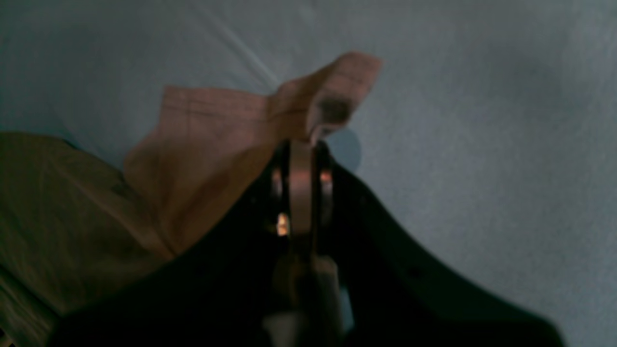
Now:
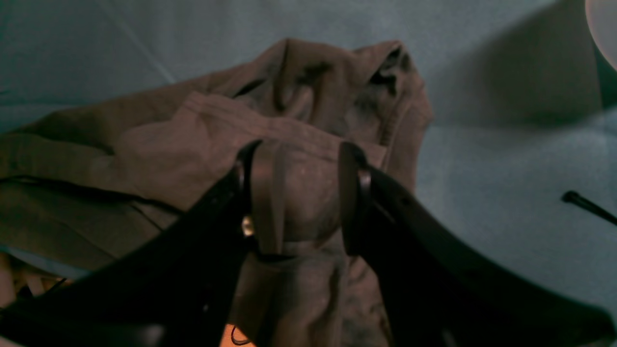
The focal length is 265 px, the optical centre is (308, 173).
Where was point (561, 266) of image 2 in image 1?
out of view
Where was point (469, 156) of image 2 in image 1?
out of view
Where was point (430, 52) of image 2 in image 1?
out of view
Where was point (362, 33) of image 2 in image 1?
out of view
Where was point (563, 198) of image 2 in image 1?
out of view
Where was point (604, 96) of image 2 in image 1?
out of view
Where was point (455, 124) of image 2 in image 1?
out of view
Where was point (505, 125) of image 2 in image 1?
out of view
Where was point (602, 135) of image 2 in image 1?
out of view
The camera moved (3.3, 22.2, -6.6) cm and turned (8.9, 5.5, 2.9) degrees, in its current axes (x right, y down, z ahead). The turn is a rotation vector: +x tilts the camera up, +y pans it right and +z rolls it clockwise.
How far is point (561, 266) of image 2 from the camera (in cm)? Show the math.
In image 1: out of view, so can't triangulate
Estimated depth ≈ 16.4 cm
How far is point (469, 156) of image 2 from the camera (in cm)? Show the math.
In image 1: out of view, so can't triangulate
Estimated depth ≈ 17.6 cm
